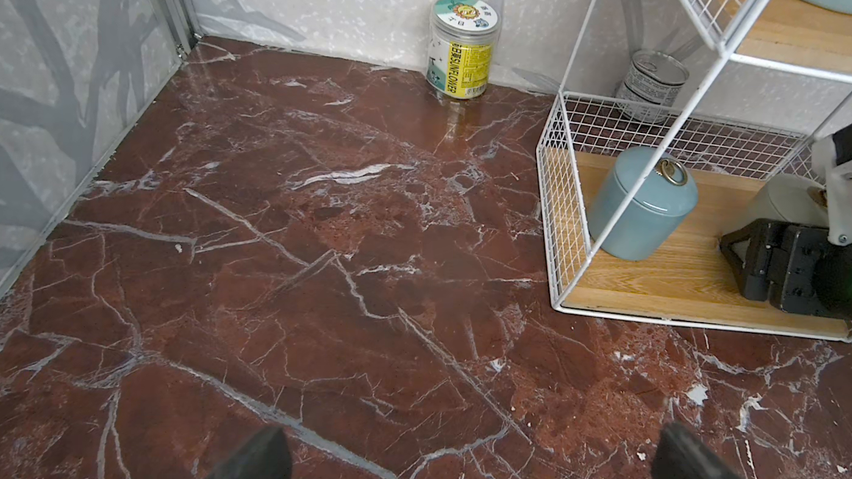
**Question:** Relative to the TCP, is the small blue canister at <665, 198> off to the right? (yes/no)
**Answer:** Yes.

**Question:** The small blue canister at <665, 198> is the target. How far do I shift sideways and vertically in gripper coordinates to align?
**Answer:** Right by 16.3 cm, down by 5.6 cm.

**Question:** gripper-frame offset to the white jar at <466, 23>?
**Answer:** Left by 0.3 cm, up by 5.8 cm, forward by 44.5 cm.

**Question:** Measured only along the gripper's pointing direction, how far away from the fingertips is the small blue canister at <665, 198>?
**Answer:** Around 24.7 cm.

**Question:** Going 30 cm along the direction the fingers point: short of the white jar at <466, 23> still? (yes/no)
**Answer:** Yes.

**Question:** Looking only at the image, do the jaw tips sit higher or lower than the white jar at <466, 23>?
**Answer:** Lower.

